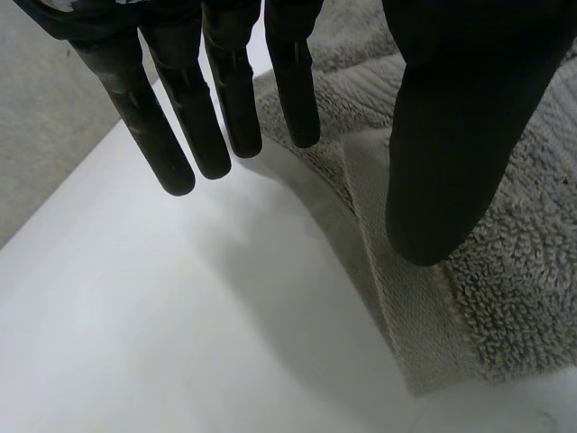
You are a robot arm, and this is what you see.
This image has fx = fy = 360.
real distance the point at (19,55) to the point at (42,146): 11.3 centimetres
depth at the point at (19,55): 43.5 centimetres
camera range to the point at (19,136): 46.3 centimetres
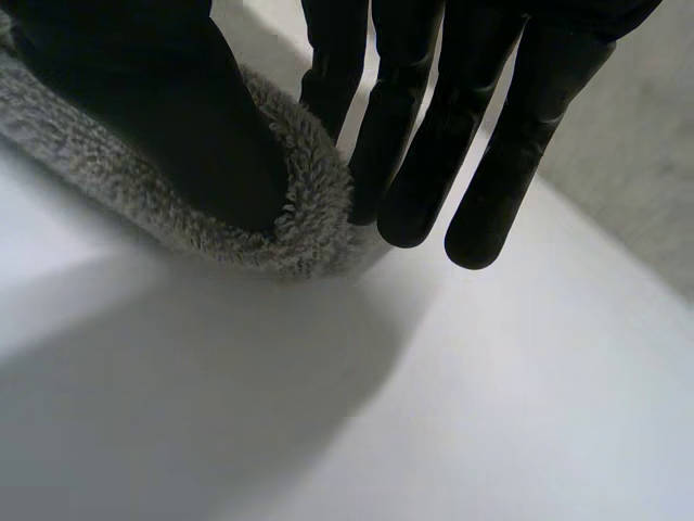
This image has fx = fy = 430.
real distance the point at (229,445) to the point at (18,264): 7.8 centimetres
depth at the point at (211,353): 13.1 centimetres
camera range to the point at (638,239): 56.5 centimetres
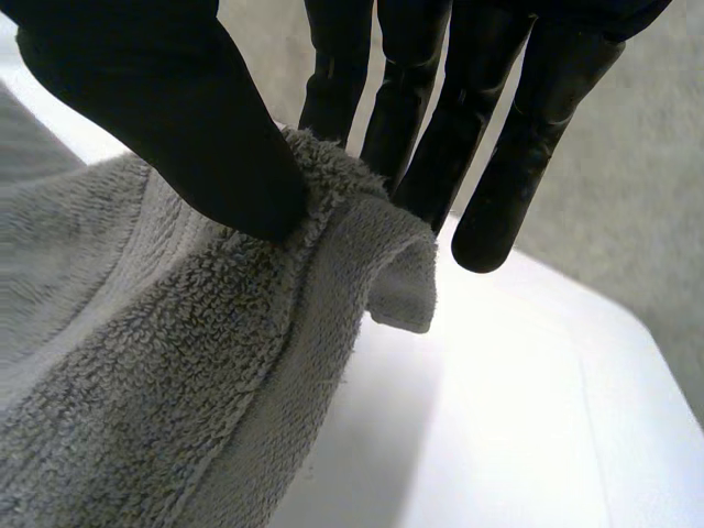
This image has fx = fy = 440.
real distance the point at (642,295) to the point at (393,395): 49.6 centimetres
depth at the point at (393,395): 27.3 centimetres
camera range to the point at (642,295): 59.2 centimetres
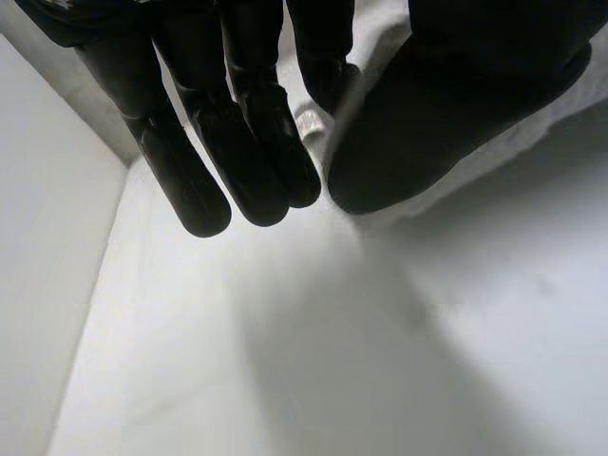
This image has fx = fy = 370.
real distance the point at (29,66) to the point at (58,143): 14.8 centimetres
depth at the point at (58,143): 51.2 centimetres
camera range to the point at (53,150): 49.3 centimetres
